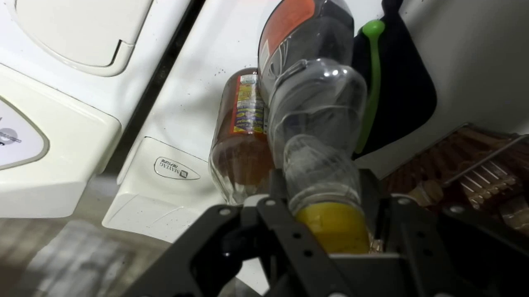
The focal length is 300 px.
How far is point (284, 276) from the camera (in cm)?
8.9
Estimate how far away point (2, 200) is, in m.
0.340
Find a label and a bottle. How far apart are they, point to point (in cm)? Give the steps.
Label: pixel (171, 169), depth ~ 42.4 cm
Bottle: pixel (313, 87), depth ~ 19.0 cm
Gap across the image ~ 17.5 cm
Depth gap = 42.4 - 19.0 = 23.4 cm
Straight-line distance = sqrt(gap across the image**2 + depth gap**2) = sqrt(17.5**2 + 23.4**2) = 29.2 cm
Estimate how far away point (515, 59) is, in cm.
32.7
